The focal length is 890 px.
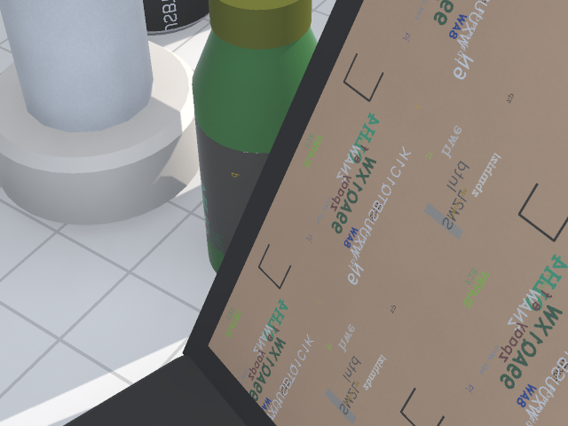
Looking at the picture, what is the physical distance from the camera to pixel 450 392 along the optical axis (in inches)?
8.57

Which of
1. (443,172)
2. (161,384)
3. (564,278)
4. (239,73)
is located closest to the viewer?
(564,278)

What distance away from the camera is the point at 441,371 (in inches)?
8.63

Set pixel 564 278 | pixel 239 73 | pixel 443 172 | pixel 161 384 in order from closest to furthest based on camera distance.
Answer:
pixel 564 278
pixel 443 172
pixel 239 73
pixel 161 384

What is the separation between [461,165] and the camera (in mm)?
212

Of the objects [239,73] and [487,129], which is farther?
[239,73]

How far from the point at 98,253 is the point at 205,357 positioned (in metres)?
0.076

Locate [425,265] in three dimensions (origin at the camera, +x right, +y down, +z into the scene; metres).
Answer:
(0.035, 0.013, 0.221)

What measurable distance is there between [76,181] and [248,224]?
0.290ft

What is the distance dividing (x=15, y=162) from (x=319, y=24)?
0.587 feet

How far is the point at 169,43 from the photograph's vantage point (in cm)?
42.9

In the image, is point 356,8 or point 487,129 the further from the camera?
point 356,8

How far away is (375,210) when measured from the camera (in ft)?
0.758

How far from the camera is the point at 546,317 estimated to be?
0.652 ft

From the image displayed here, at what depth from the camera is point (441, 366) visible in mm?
219

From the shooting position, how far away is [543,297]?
0.199 meters

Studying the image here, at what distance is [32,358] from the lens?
0.993 feet

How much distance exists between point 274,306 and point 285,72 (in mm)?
68

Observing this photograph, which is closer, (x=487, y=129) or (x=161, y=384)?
(x=487, y=129)

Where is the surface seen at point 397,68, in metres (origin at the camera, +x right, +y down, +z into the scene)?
(0.028, -0.036, 0.224)

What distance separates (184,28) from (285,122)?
0.653 ft

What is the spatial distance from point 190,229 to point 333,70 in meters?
0.124

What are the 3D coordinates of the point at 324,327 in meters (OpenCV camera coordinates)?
(0.011, 0.032, 0.246)
